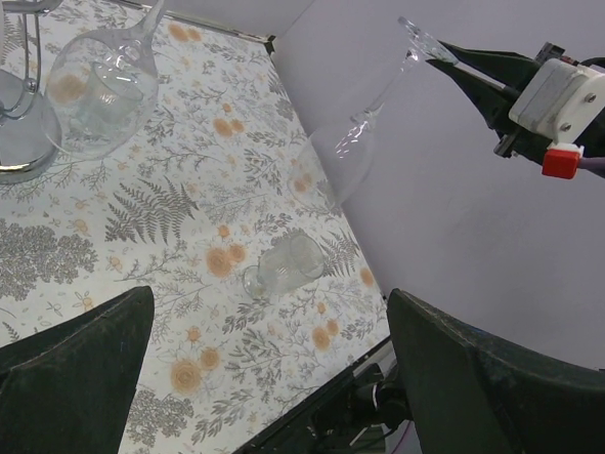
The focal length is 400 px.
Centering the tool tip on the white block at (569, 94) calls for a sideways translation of 7.2 inches to the right.
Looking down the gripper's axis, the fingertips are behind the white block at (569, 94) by 5.9 inches.
